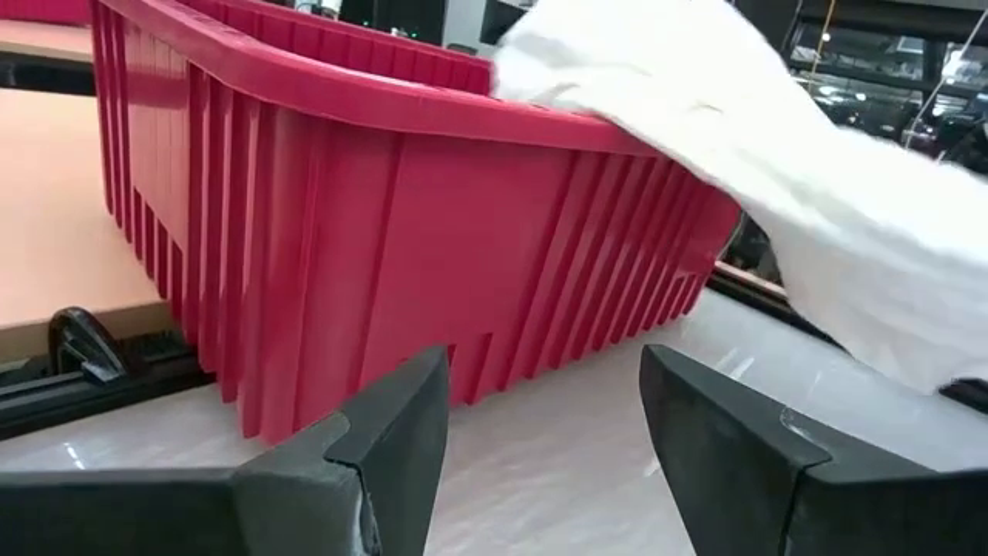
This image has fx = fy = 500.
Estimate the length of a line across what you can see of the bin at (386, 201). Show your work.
Physical size ~ 55.8 cm
Edge pixels: (116, 221), (737, 221)
Apparent size = 737 - 116 = 621 px
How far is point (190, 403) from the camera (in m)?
0.308
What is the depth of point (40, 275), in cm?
32.7
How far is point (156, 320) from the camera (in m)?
0.328
